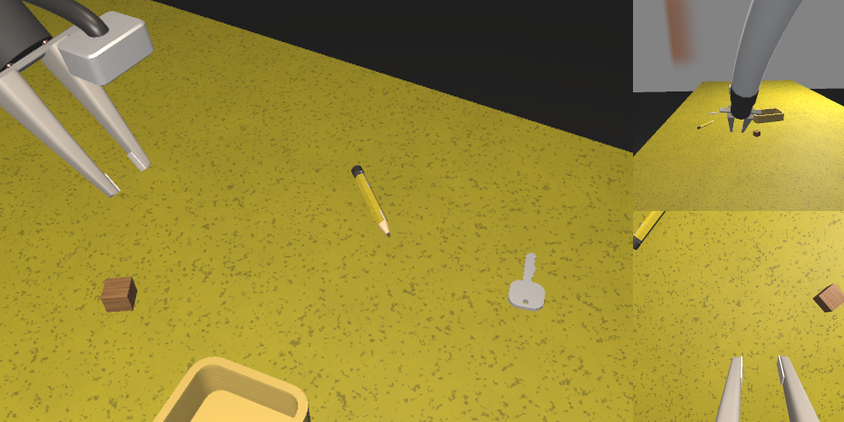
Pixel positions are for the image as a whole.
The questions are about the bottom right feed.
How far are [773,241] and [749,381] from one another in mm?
161

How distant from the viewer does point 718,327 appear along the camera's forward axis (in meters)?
0.169

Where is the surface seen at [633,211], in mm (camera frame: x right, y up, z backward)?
(-131, 130, -190)

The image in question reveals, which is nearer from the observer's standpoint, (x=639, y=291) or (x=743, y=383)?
(x=743, y=383)

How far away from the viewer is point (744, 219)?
0.553 feet

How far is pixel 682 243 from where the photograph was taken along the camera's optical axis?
0.587ft

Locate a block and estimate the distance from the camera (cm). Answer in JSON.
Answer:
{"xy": [830, 298], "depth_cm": 13.5}

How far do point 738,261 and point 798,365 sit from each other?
13.6 cm

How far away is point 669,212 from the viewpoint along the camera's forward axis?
0.600ft

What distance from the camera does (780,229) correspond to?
16.2 cm

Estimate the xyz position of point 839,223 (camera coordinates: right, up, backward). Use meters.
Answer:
(0.113, 0.103, -0.152)

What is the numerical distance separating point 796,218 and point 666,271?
16.4 cm

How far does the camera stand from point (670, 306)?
178mm

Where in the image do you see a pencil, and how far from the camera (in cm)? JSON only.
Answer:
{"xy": [645, 229], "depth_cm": 17.7}

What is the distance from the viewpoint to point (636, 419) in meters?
0.179

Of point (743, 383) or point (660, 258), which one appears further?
point (660, 258)

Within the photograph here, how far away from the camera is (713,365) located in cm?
16.8

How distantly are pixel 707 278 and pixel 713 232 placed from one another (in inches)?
2.19
